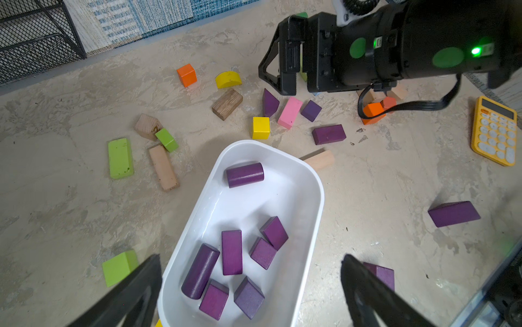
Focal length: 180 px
Robot self-check: advance 290 mm in gripper direction; still short of the bin at pixel (248, 206)? Reply YES or NO. Answer: NO
Work out how far left or right the bin at pixel (248, 206) is from the claw. Answer: left: 7 mm
